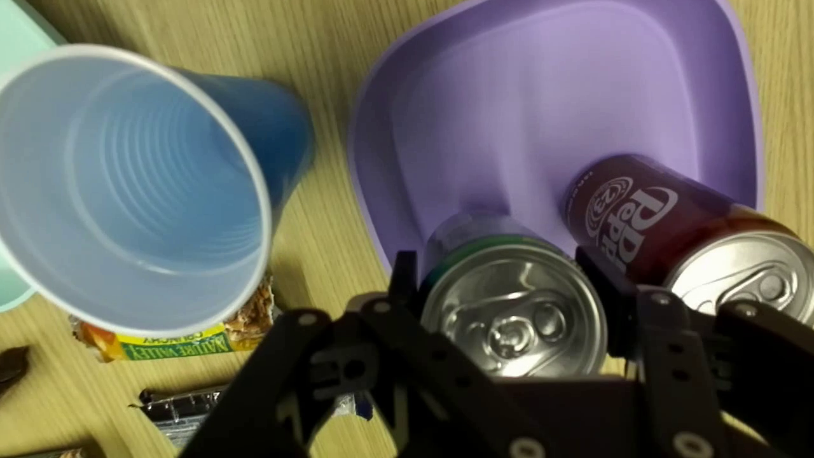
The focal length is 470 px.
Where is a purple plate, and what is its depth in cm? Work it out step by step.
Pixel: (526, 86)
Endpoints: (349, 142), (757, 104)
Size in pixels = √((757 - 349)² + (142 - 104)²) = 410 px
Actual size ≈ 18.9 cm
Distance = focal length · actual size / size in pixels = 470 · 18.9 / 410 = 21.7 cm
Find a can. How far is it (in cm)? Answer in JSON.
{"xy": [512, 306], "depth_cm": 14.4}
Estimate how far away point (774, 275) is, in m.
0.150
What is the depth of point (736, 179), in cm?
23.2
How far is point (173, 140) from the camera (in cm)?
21.1
